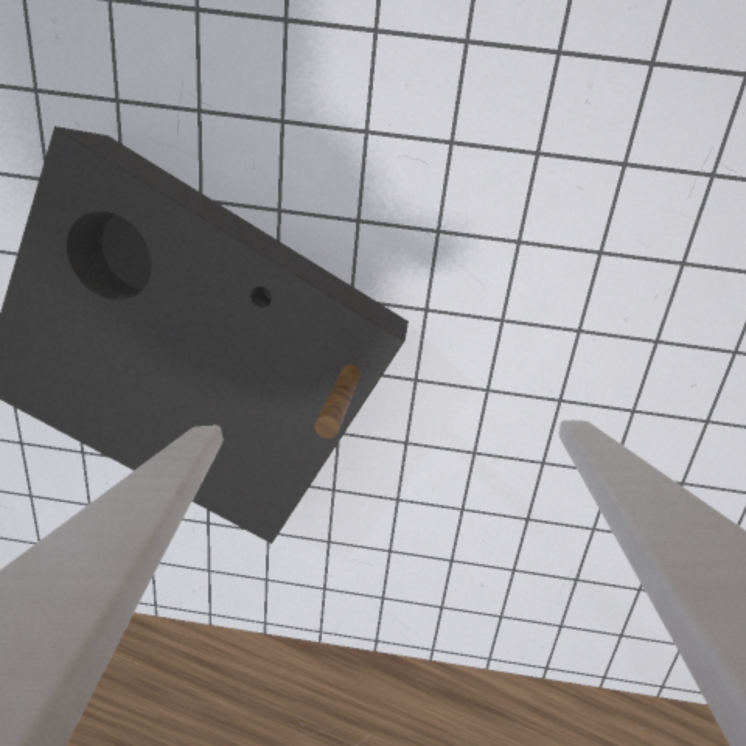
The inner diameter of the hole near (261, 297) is 0.3 inches.
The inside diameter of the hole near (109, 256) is 1.1 inches.
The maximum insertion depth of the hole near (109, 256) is 0.7 inches.
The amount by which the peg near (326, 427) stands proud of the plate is 1.6 inches.
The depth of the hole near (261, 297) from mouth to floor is 0.5 inches.
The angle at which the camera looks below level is 68 deg.
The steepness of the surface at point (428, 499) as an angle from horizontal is 0 deg.
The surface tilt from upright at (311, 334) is 90 deg.
